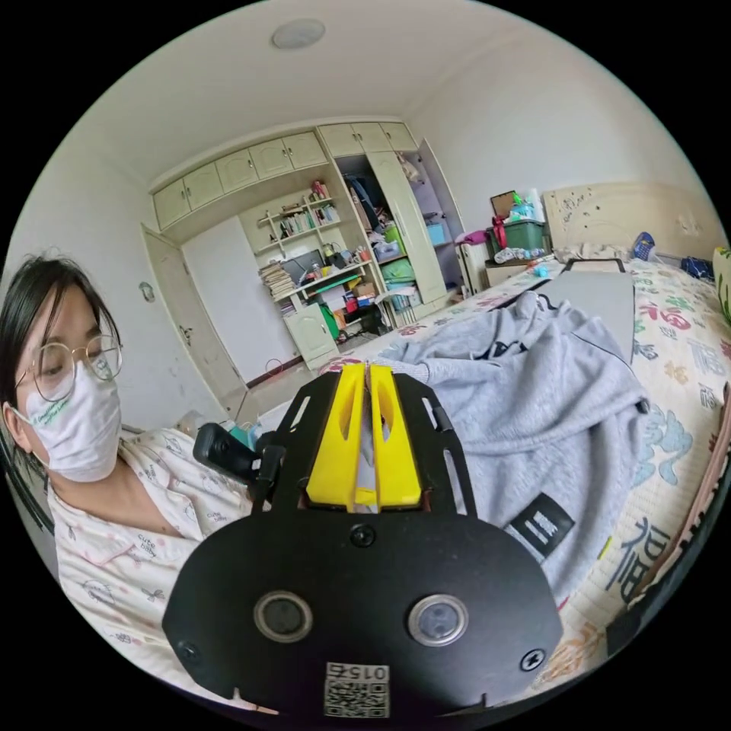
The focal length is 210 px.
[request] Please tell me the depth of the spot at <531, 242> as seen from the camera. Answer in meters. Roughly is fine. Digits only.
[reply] 1.81
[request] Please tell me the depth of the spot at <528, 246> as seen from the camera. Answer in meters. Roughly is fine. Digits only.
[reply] 1.85
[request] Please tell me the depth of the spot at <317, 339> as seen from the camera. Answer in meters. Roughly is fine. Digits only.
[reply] 3.20
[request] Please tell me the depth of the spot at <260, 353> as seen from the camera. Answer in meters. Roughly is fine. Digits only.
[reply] 3.58
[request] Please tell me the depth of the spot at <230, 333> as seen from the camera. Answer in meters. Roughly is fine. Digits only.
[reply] 3.28
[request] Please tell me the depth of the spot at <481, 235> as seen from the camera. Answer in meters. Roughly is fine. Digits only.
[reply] 2.40
